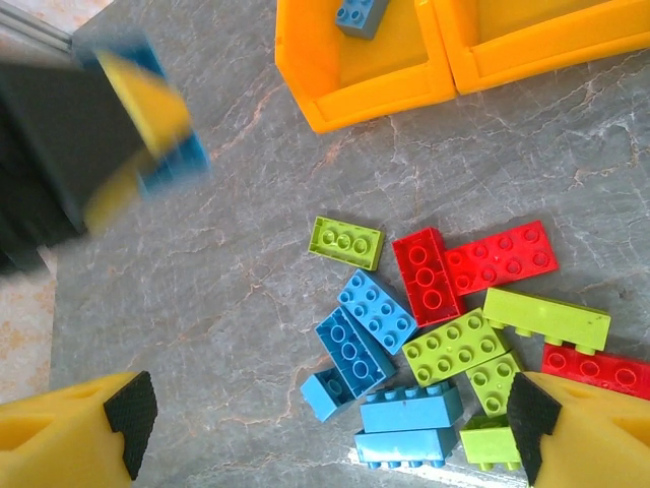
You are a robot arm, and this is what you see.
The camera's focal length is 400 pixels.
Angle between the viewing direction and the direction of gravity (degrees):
35 deg
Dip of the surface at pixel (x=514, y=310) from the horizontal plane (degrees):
1 deg
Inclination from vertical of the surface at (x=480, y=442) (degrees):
86 deg
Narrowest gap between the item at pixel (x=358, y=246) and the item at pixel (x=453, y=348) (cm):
6 cm
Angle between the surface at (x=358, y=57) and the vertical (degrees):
88 deg
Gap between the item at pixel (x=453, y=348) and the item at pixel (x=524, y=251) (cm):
1 cm
